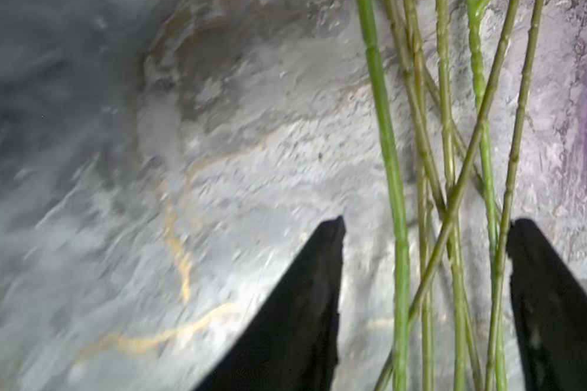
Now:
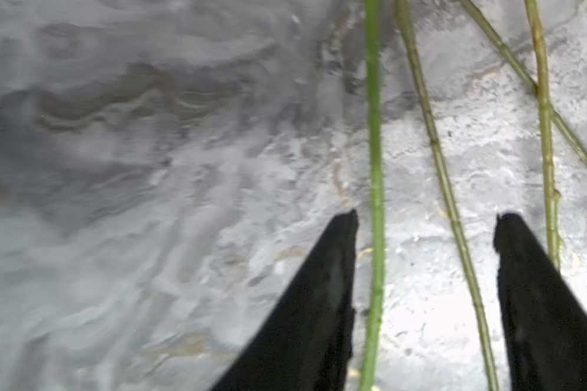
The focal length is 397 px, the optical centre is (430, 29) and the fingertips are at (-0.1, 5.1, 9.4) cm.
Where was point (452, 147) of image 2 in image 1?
[322, 170]
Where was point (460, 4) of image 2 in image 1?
[336, 6]
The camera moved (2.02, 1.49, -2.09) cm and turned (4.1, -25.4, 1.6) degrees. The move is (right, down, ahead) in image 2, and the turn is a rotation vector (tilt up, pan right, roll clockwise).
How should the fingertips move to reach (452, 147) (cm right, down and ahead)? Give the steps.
In image 1: (322, 170)
Lens distortion: small
Corrected for the turn = (322, 170) rotated by (-4.1, 25.4, -1.6) degrees = (505, 201)
Disparity in y = 201 - 147 = 54 px
Pixels from centre = 201 - 29 = 172 px
Depth = (focal length * move down - pixels from centre * move ahead) / disparity = (397 * 1.49 - 172 * (-2.09)) / 54 = (591.53 - (-359.48)) / 54 = 951.01 / 54 = 17.6 cm
Right of the camera: about 1.0 cm
Down from the camera: about 4.9 cm
From the fingertips = (right, down, depth) - fingertips = (1.0, 4.9, 17.6) - (-0.1, 5.1, 9.4) = (1.1, -0.2, 8.2) cm
Between the fingers? no
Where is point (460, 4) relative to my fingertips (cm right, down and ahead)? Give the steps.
In image 1: (336, 6)
Lens distortion: small
Corrected for the turn = (336, 6) rotated by (-4.1, 25.4, -1.6) degrees = (515, 35)
Disparity in x = 515 - 460 = 55 px
Pixels from centre = 515 - 430 = 85 px
Depth = (focal length * move right - pixels from centre * move ahead) / disparity = (397 * 2.02 - 85 * (-2.09)) / 55 = (801.94 - (-177.65)) / 55 = 979.59 / 55 = 17.8 cm
Right of the camera = (x - centre x) * depth / focal length = (460 - 430) * 17.8 / 397 = 1.3 cm
Down from the camera = (y - centre y) * depth / focal length = (4 - 29) * 17.8 / 397 = -1.1 cm
From the fingertips = (right, down, depth) - fingertips = (1.3, -1.1, 17.8) - (-0.1, 5.1, 9.4) = (1.4, -6.2, 8.4) cm
Between the fingers? no
